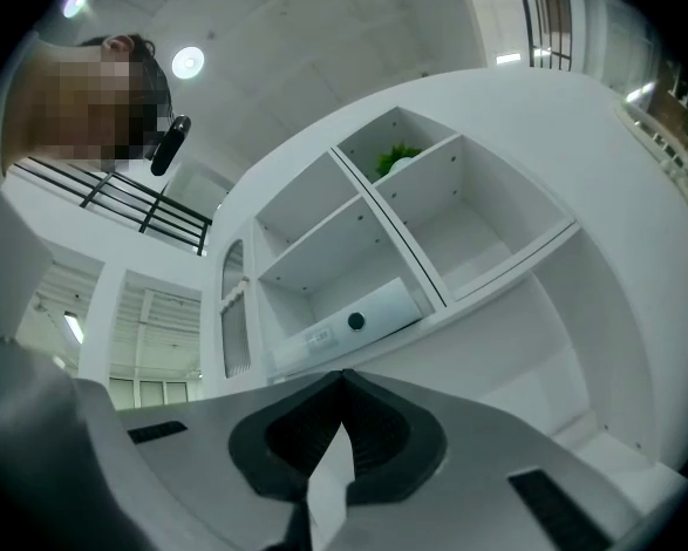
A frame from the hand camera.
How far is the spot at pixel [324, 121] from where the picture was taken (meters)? about 1.306 meters
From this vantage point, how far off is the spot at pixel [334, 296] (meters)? about 0.632 meters
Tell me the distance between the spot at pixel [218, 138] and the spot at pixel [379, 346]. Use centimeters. about 479.5 centimeters
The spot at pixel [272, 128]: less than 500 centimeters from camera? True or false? true
